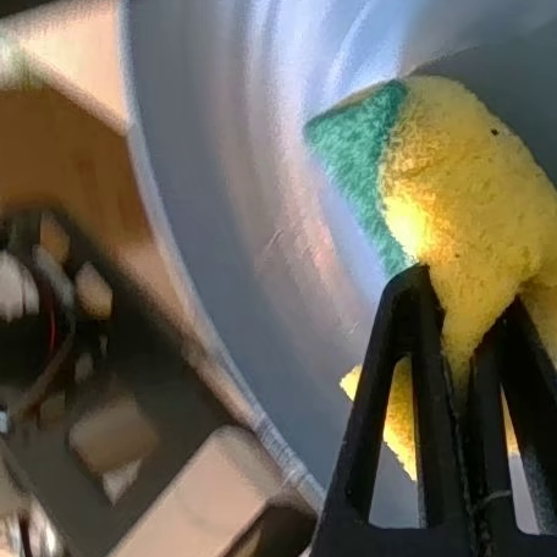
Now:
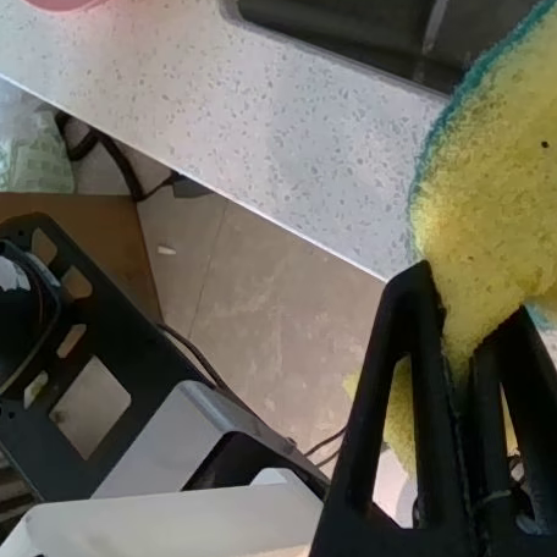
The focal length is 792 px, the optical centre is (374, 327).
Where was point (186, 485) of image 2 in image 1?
[225, 551]
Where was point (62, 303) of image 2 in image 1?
[77, 314]
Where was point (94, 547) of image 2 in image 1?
out of view
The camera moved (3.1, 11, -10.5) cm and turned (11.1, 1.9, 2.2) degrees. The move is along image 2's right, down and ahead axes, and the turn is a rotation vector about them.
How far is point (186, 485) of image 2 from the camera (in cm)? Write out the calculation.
Match in image 1: (225, 551)
Lens distortion: small
With the camera's turn undone = (225, 551) rotated by (-11.1, -1.9, -2.2) degrees = (197, 738)
Disparity in y = 738 - 485 = 253 px
Pixels from centre = 738 - 327 = 411 px
Depth = (focal length * move down - pixels from centre * move ahead) / disparity = (792 * 11 - 411 * (-10.5)) / 253 = (8712 - (-4315.5)) / 253 = 13027.5 / 253 = 51.5 cm
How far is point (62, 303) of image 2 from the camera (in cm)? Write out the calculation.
Match in image 1: (77, 314)
Lens distortion: small
With the camera's turn undone = (77, 314) rotated by (-11.1, -1.9, -2.2) degrees = (44, 482)
Disparity in y = 482 - 303 = 179 px
Pixels from centre = 482 - 327 = 155 px
Depth = (focal length * move down - pixels from centre * move ahead) / disparity = (792 * 11 - 155 * (-10.5)) / 179 = (8712 - (-1627.5)) / 179 = 10339.5 / 179 = 57.8 cm
